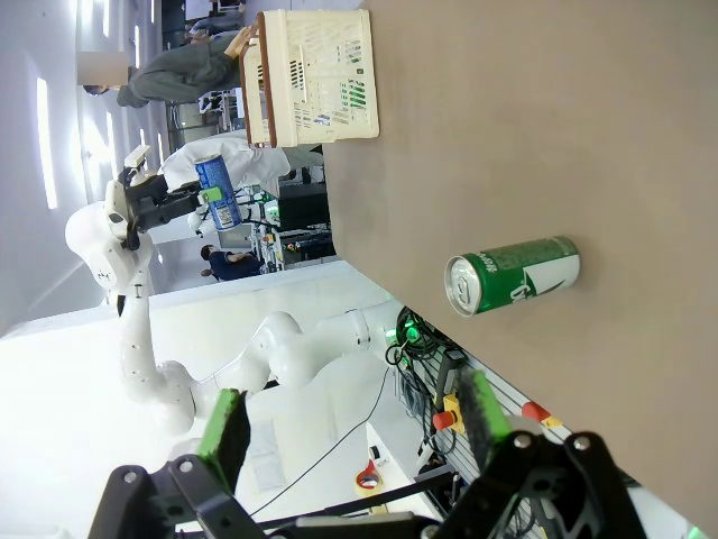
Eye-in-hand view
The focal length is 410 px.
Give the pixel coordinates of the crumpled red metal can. Not found
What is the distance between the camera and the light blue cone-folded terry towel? No light blue cone-folded terry towel in view
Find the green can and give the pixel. (514, 274)
